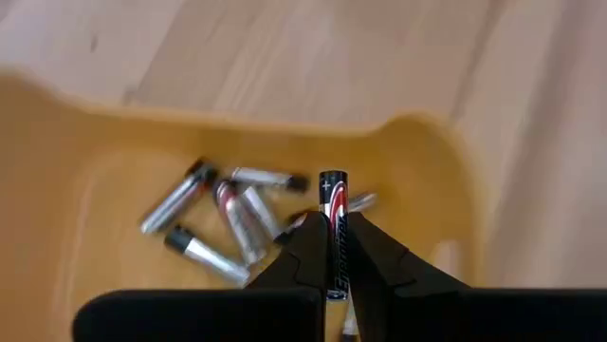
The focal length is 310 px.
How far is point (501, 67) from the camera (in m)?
0.197
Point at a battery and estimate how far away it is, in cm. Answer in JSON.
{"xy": [334, 179], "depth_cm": 10.0}
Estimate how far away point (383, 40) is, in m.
0.196
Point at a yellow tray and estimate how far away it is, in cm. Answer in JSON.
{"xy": [96, 160], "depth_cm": 17.8}
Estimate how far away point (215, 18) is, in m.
0.194
